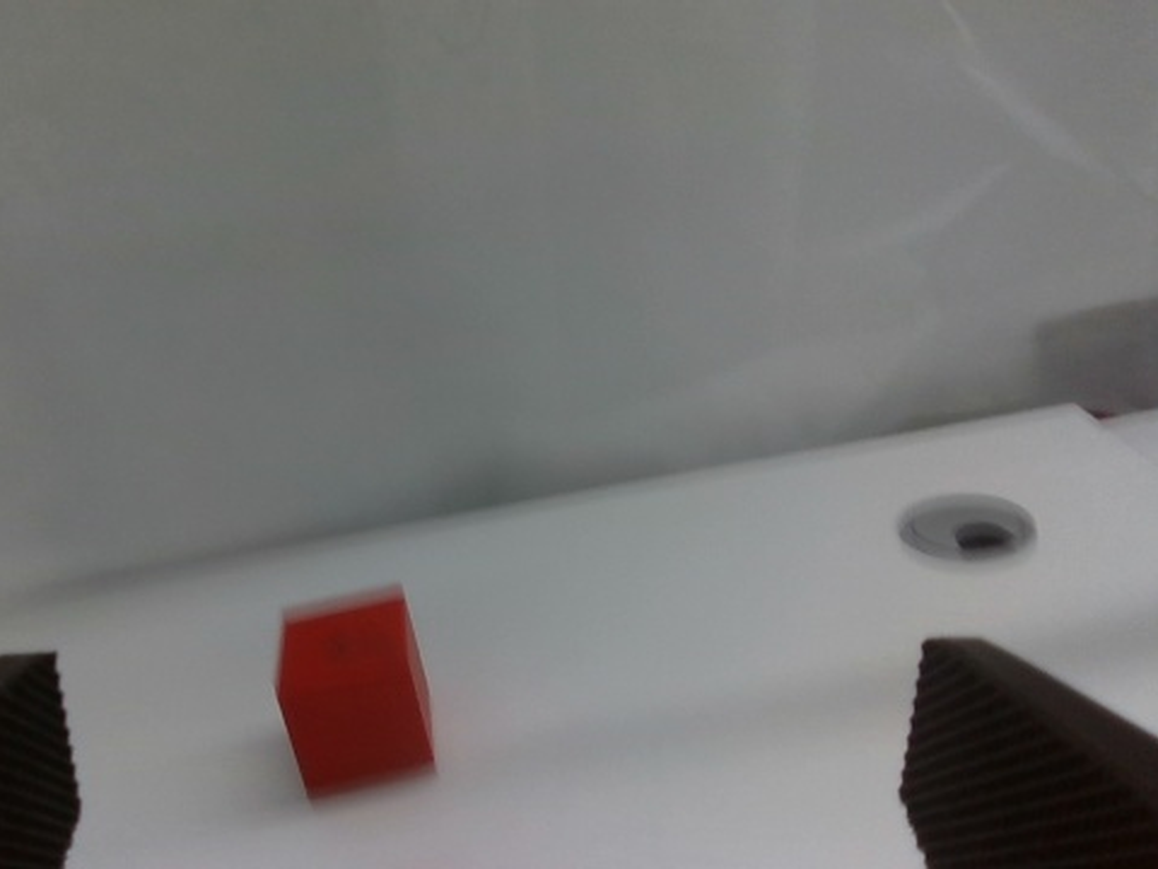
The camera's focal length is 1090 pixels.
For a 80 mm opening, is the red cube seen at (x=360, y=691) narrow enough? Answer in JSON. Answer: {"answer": true}
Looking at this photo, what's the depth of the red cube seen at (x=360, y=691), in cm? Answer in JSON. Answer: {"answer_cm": 39.7}
